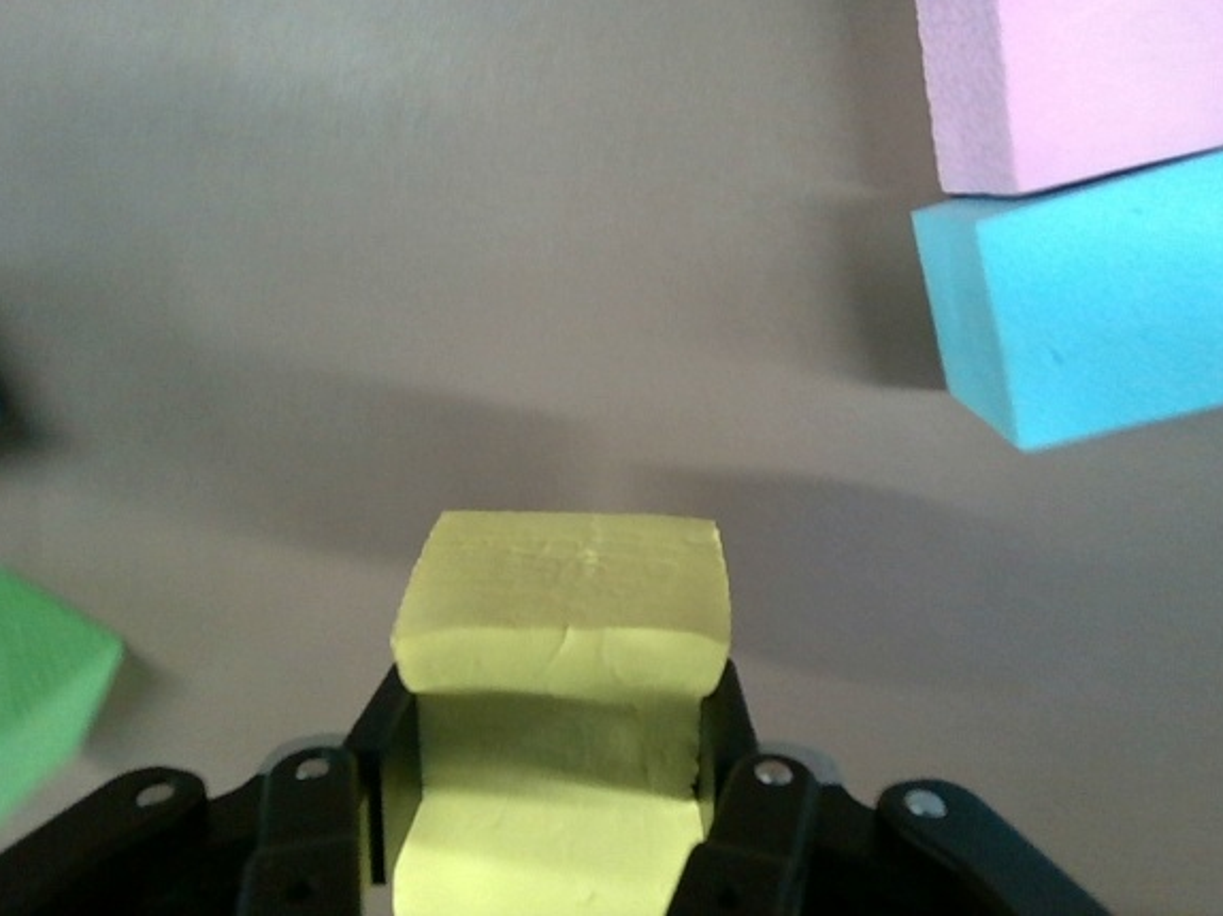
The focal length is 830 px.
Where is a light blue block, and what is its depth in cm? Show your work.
Pixel: (1100, 307)
Endpoints: (1080, 185), (1124, 426)
Span in the image = sqrt((1124 - 1080)**2 + (426 - 185)**2) = 245 px
Real span ~ 5.9 cm
Depth = focal length * real span / span in the image = 830 * 5.9 / 245 = 20.0 cm
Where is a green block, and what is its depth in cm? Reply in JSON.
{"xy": [20, 665], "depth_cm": 28.9}
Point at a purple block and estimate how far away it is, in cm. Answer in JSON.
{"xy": [1109, 30], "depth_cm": 17.7}
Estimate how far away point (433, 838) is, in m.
0.14
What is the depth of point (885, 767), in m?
0.30
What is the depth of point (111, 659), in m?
0.32
